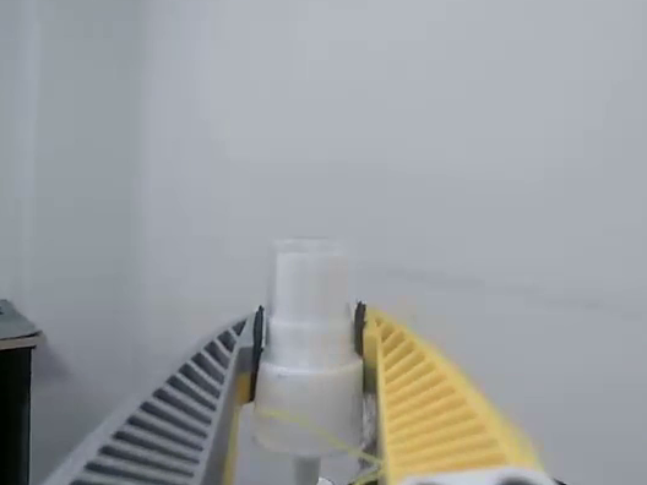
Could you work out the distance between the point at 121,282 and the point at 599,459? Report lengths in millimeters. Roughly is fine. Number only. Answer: 1048
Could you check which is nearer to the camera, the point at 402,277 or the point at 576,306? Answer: point at 576,306
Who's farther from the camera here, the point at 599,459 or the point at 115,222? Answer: point at 115,222
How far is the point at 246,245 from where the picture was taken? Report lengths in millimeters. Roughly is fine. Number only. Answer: 1015
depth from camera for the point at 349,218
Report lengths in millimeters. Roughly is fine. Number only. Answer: 856
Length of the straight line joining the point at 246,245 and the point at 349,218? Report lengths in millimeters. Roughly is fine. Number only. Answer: 244
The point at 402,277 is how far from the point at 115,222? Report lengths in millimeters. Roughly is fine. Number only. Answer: 780
